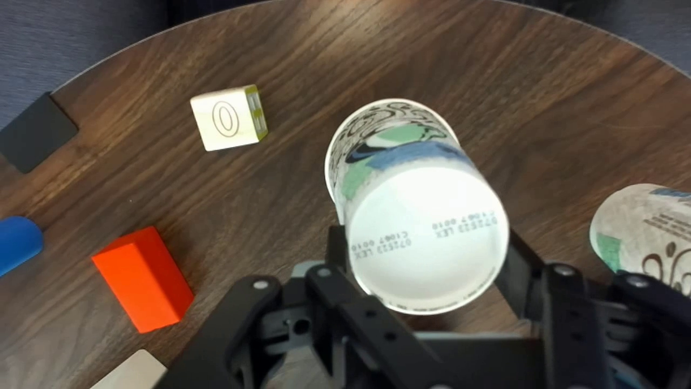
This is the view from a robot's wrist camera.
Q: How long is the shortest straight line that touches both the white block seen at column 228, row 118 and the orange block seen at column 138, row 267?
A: Roughly 7.4 centimetres.
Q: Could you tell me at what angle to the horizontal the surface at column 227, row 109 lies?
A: Roughly 1°.
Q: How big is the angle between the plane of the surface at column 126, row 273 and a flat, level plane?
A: Roughly 2°.
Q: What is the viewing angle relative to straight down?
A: Roughly 18°.
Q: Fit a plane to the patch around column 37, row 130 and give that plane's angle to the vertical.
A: Roughly 89°.
